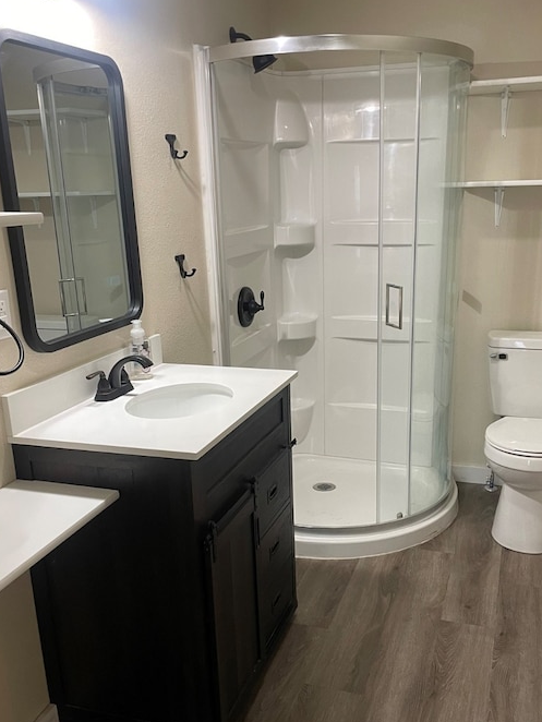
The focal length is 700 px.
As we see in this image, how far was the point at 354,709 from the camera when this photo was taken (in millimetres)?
2030

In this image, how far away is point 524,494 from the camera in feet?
9.42

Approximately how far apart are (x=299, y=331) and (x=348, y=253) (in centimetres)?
46

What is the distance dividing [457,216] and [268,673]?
2.04 metres

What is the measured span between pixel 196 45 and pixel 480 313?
1737 millimetres

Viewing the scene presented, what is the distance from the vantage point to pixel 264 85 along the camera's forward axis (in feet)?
10.6

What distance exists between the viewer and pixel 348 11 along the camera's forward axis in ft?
10.9

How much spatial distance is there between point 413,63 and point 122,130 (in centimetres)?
115

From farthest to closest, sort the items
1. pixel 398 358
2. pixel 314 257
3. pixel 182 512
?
pixel 314 257 → pixel 398 358 → pixel 182 512

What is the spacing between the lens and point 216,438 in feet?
5.69

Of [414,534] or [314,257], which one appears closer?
[414,534]

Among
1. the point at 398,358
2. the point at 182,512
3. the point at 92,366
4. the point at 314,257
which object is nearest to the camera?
the point at 182,512

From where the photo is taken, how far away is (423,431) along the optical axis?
121 inches

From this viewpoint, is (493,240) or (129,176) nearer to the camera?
(129,176)

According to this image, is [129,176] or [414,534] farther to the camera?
[414,534]

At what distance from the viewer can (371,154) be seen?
333cm

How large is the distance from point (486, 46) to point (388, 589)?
237 centimetres

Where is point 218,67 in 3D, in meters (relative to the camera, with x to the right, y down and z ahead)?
(-0.20, -1.13, 2.76)

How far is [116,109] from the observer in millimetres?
2222

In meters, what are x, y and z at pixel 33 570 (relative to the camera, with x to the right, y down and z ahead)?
(-0.64, 0.57, 1.89)

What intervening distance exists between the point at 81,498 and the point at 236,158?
1.81 metres

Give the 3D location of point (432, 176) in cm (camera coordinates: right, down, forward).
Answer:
(65, -74, 282)

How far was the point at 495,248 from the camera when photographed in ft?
10.8
